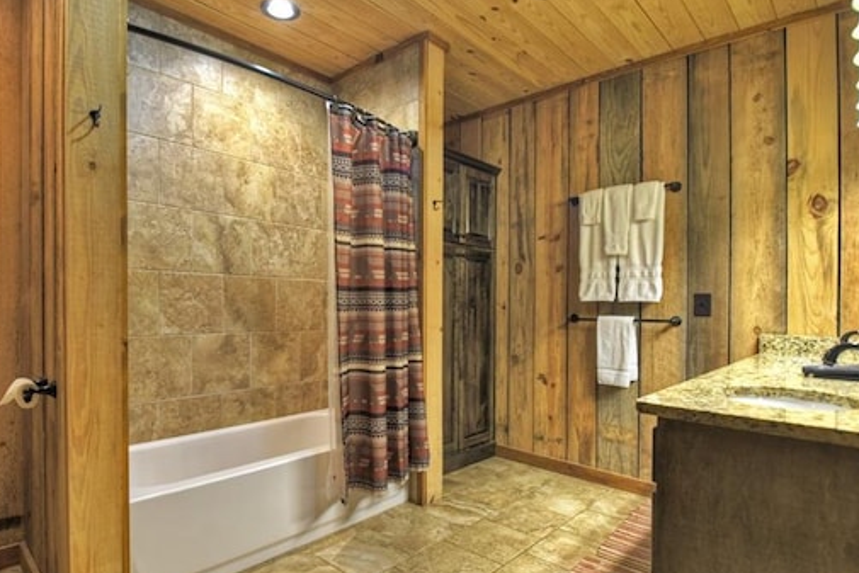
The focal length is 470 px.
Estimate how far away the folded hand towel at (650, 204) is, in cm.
254.9
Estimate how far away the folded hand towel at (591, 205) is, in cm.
275.0
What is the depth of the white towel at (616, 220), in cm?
264.5
